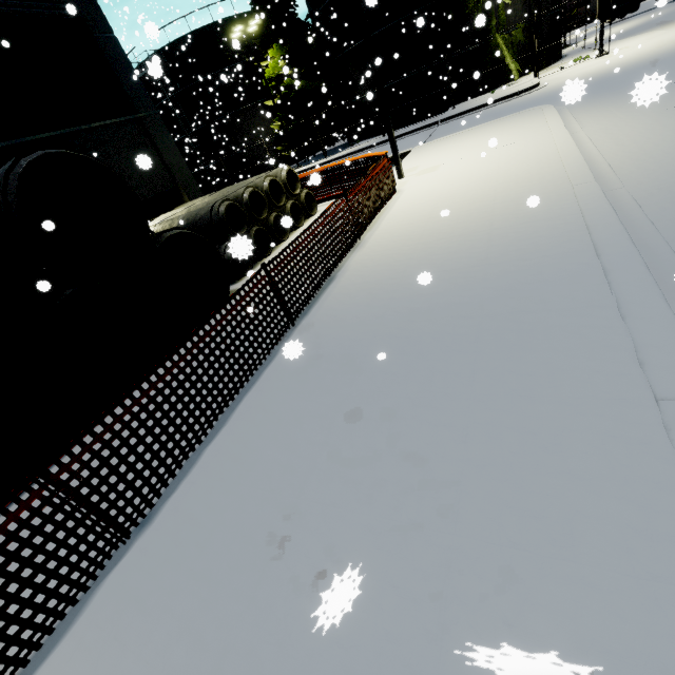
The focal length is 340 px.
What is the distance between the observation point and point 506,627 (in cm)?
178

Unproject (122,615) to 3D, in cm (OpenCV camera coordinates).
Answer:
(-163, 211, 256)

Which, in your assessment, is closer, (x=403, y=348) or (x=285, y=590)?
(x=285, y=590)

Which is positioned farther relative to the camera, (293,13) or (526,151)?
(293,13)

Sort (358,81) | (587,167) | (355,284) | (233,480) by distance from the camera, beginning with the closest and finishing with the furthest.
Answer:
(233,480), (355,284), (587,167), (358,81)

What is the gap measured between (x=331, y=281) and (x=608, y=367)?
14.6ft

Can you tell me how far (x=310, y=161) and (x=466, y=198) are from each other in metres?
27.2

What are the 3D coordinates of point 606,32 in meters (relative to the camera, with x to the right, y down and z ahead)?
(25.54, -28.94, 31.98)

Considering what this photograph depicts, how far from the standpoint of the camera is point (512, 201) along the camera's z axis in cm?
635

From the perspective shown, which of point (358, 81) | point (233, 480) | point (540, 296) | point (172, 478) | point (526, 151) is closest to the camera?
point (233, 480)

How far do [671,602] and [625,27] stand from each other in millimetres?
45044

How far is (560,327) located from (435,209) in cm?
504

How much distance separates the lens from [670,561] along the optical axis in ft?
5.74

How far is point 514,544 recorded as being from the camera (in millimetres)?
2049

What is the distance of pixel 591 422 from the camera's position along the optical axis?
2482mm

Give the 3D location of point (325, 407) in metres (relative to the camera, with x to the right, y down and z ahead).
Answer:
(-0.13, 0.75, 3.62)

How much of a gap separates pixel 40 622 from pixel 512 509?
140 inches

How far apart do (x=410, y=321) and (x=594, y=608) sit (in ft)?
10.2

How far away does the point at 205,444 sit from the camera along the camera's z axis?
12.6 feet

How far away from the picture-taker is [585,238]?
14.7 ft

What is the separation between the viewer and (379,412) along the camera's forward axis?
3.27 metres

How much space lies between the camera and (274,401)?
4.01m

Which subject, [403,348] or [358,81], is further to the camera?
[358,81]
